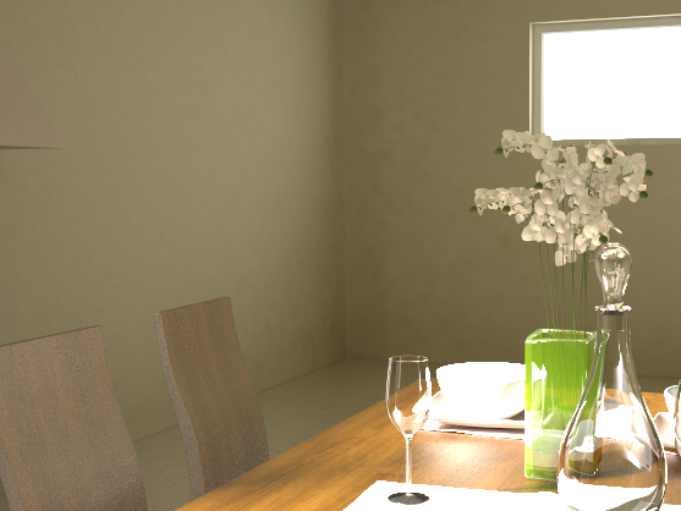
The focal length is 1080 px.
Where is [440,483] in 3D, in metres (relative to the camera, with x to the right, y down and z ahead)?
(0.17, 0.39, 1.87)

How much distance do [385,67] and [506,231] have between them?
147 cm

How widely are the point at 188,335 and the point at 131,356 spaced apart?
9.79ft

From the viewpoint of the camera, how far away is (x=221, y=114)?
246 inches

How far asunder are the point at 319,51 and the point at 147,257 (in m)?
2.52

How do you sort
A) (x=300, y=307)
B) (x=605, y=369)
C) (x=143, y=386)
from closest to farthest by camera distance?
(x=605, y=369) < (x=143, y=386) < (x=300, y=307)

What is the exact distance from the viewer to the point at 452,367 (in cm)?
240

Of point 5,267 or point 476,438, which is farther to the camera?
point 5,267

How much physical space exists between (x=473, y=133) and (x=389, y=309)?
1.41 m

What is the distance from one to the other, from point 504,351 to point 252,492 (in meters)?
5.87

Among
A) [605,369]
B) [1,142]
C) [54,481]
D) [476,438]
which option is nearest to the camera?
[605,369]

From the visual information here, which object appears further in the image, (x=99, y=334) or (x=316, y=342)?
(x=316, y=342)

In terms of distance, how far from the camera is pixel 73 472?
206 cm

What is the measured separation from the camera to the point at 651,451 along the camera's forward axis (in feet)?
4.89

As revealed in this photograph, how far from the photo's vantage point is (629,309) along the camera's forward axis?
1.52 meters

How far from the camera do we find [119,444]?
7.22 ft

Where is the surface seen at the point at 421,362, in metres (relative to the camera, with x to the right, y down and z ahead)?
(0.13, 0.17, 1.72)

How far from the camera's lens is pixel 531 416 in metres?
1.87

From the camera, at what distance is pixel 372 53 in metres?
7.79

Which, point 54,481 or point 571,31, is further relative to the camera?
point 571,31

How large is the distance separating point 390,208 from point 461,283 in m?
0.75

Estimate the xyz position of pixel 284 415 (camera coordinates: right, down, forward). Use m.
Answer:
(-0.32, 0.90, 6.11)

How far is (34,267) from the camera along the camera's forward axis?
15.6ft
